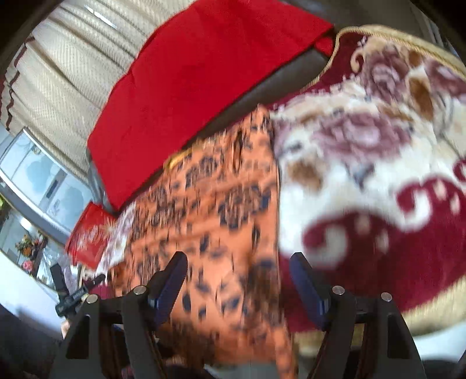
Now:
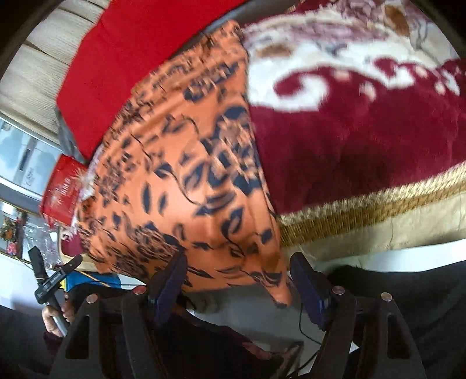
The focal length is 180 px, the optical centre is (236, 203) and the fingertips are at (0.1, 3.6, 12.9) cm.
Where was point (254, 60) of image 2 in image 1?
[286, 181]
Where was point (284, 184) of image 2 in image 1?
[300, 321]
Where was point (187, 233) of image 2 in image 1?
[221, 339]
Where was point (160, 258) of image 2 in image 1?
[192, 343]
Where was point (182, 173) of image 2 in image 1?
[220, 298]
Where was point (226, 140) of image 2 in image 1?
[259, 288]
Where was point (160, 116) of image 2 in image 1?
[197, 234]
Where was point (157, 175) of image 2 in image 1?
[197, 289]
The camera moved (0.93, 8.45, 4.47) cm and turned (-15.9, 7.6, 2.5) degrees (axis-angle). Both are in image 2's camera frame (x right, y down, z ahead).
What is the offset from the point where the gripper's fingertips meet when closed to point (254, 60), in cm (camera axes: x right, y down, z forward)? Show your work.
Match in image 1: (286, 181)
Lens distortion: too large to triangulate
Estimated depth ≈ 15.4 cm
Right of the camera ≈ 2.1 cm
Down from the camera ≈ -16.3 cm
Offset = (right, down, depth) − fingertips = (2.1, -16.3, 15.4) − (0.1, 3.6, 12.9) = (2.0, -19.9, 2.5) cm
Would closing now pinch that exact spot? no
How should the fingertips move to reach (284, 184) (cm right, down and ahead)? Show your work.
Match in image 1: (300, 321)
Lens distortion: too large to triangulate
Estimated depth ≈ 13.3 cm
Right of the camera ≈ 3.7 cm
Down from the camera ≈ -1.5 cm
Offset = (right, down, depth) − fingertips = (3.7, -1.5, 13.3) − (0.1, 3.6, 12.9) = (3.6, -5.1, 0.4) cm
Would closing now pinch that exact spot? no
